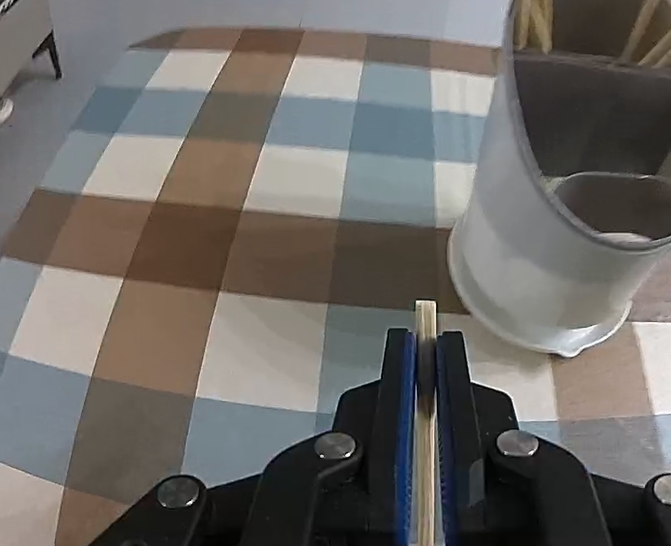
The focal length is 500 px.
> If you measured straight from point [575, 378] to point [497, 453] with a ruler, what would you get in inches?
8.4 in
> Looking at this photo, what's the depth of point [210, 499] in inches?
2.9 in
> I'm trying to figure out if point [162, 30] or point [497, 453] is closer to the camera. Which?
point [497, 453]
> Between point [162, 30] and point [206, 405], what's the distance in inches?
45.9 in
> Tell me the distance from the camera to point [575, 378]. Measure in inches.
10.0 in
> What's the spatial distance between point [405, 24] and point [210, 499] in inches?
51.2 in
